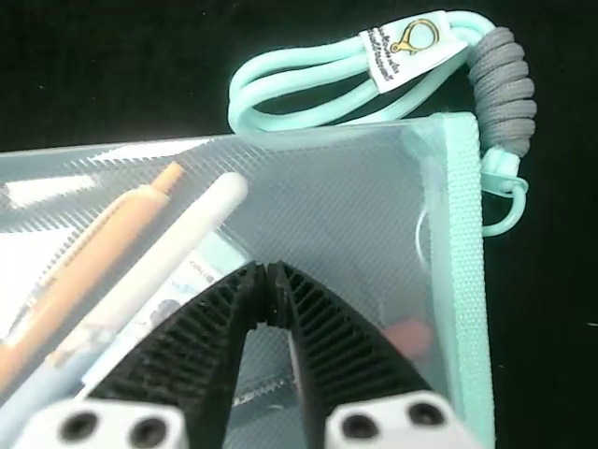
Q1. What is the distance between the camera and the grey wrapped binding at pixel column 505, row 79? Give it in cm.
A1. 13.4

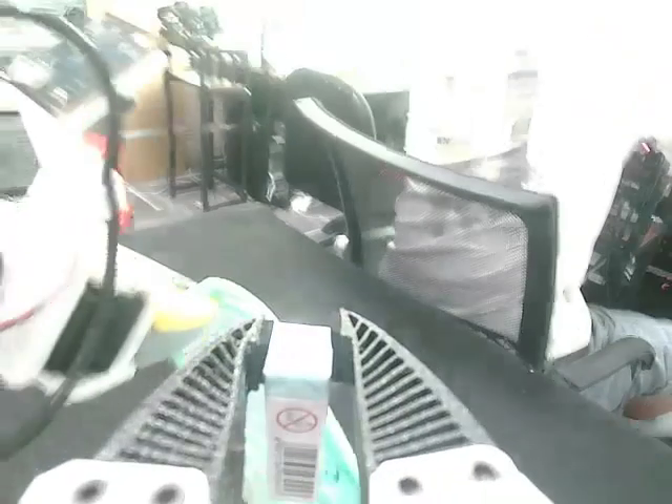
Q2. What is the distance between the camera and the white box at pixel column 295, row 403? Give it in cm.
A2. 12.6

